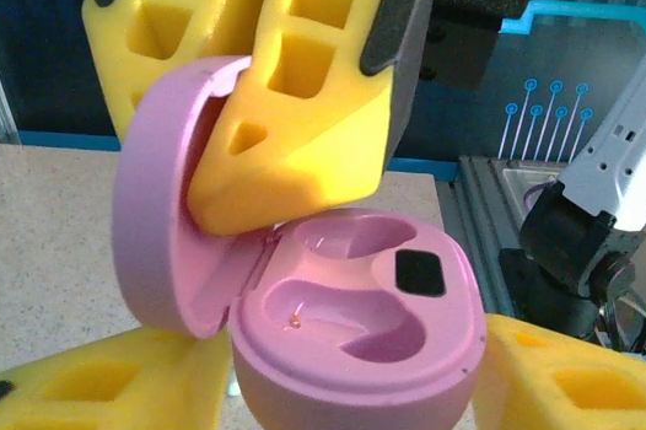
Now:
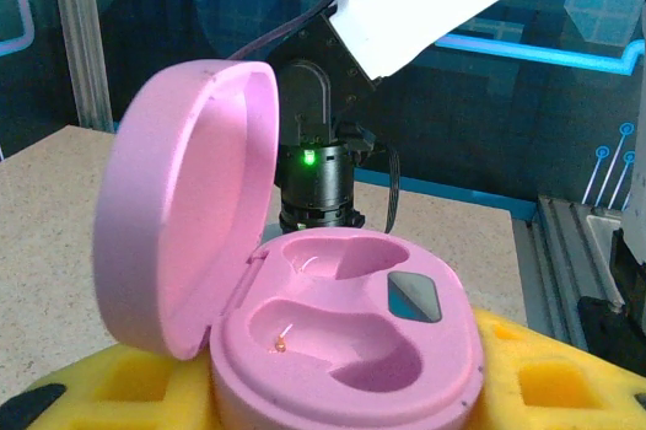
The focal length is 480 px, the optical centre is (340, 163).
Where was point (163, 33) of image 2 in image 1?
[58, 33]
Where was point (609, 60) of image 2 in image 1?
[509, 21]
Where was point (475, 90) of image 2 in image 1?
hidden
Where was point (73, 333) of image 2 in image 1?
[1, 368]
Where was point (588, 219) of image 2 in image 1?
[505, 172]
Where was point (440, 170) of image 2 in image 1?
hidden
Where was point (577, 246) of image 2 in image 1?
[496, 200]
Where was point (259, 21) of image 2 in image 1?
hidden
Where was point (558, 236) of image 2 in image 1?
[478, 193]
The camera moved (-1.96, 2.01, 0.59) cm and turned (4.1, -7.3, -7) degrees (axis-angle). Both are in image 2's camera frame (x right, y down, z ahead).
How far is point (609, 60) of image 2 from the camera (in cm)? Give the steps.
In image 1: (509, 21)
Lens distortion: small
Corrected for the turn = (509, 21) rotated by (-4.1, 7.3, 7) degrees = (593, 77)
Disparity in y = 77 − 60 = 17 px
Pixels from centre = 77 − 163 = -86 px
Depth = (focal length × move down − pixels from centre × move ahead) ÷ disparity = (480 × 2.01 − (-86) × 0.59) ÷ 17 = (964.8 − (-50.74)) ÷ 17 = 1015.54 ÷ 17 = 59.7 cm
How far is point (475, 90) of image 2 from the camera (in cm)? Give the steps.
In image 1: hidden, so can't triangulate
Depth ≈ 65.3 cm
